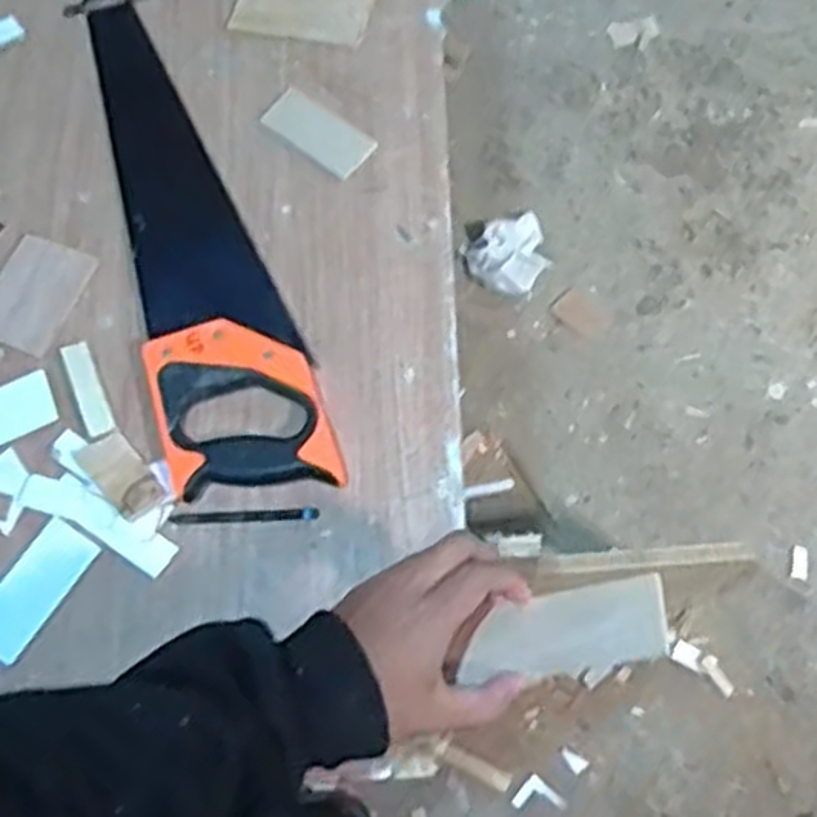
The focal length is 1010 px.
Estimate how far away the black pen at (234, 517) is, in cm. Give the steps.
Edge pixels: (168, 520), (319, 514)
True span across the view ≈ 10.5 cm
Span in the image = √((319 - 168)² + (520 - 514)²) = 151 px
Distance = focal length · true span / span in the image = 1010 · 10.5 / 151 = 70.2 cm
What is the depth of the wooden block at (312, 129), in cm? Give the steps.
Edge pixels: (273, 103), (363, 165)
True span across the view ≈ 9.1 cm
Span in the image = √((363 - 273)² + (165 - 103)²) = 109 px
Distance = focal length · true span / span in the image = 1010 · 9.1 / 109 = 84.3 cm
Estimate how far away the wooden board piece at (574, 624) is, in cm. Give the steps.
Edge pixels: (462, 655), (668, 621)
True span across the view ≈ 11.6 cm
Span in the image = √((668 - 462)² + (655 - 621)²) = 209 px
Distance = focal length · true span / span in the image = 1010 · 11.6 / 209 = 56.1 cm
